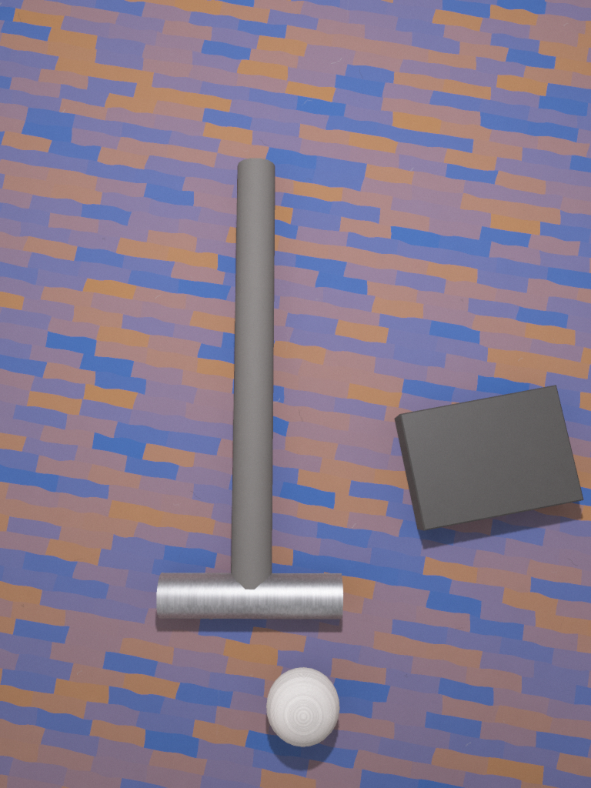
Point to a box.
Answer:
(488,458)

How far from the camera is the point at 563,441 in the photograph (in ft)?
1.486

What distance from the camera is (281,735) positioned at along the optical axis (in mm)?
422

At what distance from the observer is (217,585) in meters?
0.443

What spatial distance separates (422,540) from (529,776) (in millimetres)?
153

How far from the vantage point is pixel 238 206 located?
18.98 inches

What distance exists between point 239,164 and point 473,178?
6.23 inches

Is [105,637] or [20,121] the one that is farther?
[20,121]

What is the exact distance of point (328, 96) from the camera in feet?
1.683

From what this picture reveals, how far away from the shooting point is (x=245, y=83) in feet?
1.688

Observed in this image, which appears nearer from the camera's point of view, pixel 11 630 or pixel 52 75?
pixel 11 630

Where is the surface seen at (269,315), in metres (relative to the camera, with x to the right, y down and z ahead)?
(-0.016, -0.050, 0.470)

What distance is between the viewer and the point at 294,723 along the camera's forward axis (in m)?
0.415

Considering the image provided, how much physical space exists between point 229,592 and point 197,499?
0.064 metres

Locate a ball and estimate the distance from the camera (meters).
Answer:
(302, 706), 0.416 meters

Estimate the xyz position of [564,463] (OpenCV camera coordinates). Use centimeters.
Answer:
(16.3, 4.2, 45.1)

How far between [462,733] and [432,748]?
2.1 centimetres

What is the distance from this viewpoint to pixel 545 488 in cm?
44.9
